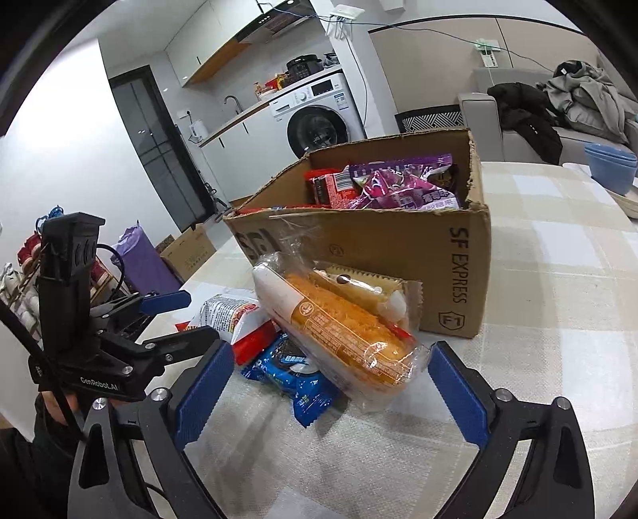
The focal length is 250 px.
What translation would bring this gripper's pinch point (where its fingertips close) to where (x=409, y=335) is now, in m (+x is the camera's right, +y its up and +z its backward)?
(0.044, 0.003, -0.004)

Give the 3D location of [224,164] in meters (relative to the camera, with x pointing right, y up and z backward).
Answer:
(-1.353, 1.432, -2.678)

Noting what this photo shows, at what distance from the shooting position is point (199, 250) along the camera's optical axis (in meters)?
1.562

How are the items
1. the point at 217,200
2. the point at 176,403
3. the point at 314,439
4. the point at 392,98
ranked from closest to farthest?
the point at 176,403, the point at 314,439, the point at 392,98, the point at 217,200

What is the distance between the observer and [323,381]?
0.507 ft

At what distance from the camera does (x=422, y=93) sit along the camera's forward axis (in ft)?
6.078

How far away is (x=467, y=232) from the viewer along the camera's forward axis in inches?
4.14

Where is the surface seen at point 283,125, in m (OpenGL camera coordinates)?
(-0.449, 1.427, -1.968)

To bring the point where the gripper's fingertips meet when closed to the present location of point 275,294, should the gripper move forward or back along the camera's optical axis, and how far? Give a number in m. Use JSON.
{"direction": "forward", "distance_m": 0.026}

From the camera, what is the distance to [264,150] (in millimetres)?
2285

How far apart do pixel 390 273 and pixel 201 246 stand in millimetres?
1740

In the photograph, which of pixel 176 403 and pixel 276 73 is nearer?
pixel 176 403

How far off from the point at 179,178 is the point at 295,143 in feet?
5.454

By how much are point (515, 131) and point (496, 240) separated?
125.3 cm

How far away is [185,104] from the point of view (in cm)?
221.1

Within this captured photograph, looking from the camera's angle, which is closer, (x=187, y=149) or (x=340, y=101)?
(x=340, y=101)

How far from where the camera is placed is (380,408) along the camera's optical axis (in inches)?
5.70

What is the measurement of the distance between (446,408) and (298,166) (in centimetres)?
30.4

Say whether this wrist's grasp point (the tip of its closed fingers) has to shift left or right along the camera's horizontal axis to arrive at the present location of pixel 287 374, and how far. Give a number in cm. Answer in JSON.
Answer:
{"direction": "left", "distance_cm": 3.2}

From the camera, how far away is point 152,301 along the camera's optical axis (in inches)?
8.37

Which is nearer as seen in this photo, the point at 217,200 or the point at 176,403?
the point at 176,403

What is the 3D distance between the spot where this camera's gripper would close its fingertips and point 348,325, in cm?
1.3

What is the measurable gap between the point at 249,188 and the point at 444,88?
2.525 meters

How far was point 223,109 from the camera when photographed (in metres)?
2.666

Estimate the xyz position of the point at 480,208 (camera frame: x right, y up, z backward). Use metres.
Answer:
(0.069, 0.032, -0.094)

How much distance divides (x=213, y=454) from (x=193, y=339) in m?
0.108

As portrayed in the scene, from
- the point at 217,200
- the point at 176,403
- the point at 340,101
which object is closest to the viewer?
the point at 176,403
